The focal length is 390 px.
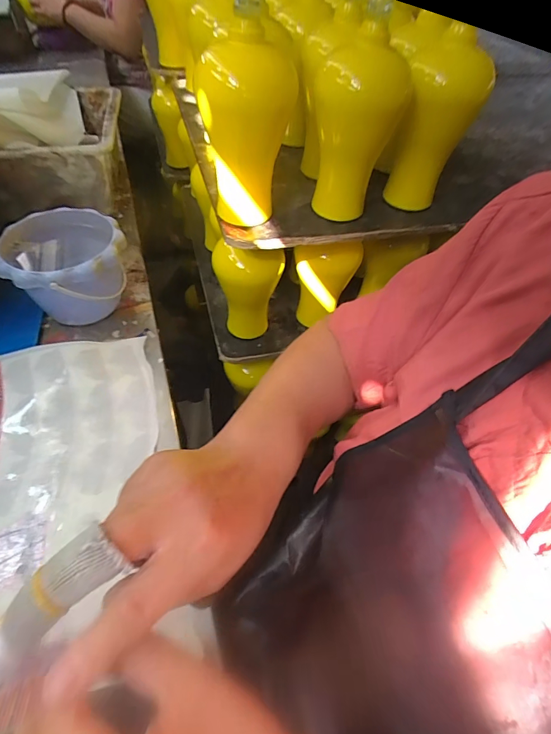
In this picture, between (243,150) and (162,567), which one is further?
(243,150)

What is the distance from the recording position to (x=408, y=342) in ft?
0.972

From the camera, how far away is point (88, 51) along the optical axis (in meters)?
1.642

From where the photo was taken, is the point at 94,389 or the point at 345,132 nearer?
the point at 345,132

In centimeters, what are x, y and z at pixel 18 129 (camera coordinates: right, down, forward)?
(-42.3, -39.1, 64.9)

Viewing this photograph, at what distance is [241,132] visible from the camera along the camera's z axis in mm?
397

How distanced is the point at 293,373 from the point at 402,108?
31.8 cm

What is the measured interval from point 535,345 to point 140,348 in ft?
1.592

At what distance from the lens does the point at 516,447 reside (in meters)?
0.211

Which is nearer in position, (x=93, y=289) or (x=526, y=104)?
(x=93, y=289)

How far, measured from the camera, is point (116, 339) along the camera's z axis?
0.570m

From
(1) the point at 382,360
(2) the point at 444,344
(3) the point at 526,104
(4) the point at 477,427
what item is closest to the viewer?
(4) the point at 477,427

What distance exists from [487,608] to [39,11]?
2.030 m

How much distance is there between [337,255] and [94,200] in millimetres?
486

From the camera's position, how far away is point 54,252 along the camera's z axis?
1.878 feet

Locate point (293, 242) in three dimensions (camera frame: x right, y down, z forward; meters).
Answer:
(0.023, -0.154, 0.489)

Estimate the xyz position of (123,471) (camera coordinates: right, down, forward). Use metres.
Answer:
(-0.171, 0.117, 0.442)

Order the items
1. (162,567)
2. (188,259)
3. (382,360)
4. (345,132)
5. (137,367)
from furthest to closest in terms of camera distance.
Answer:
(188,259) → (137,367) → (345,132) → (382,360) → (162,567)

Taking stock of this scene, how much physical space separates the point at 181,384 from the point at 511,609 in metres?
1.047

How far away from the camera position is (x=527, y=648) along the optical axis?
0.585ft

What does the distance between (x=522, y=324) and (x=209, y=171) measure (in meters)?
0.513

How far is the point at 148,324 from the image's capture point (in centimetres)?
59.5

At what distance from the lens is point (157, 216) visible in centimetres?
129.2
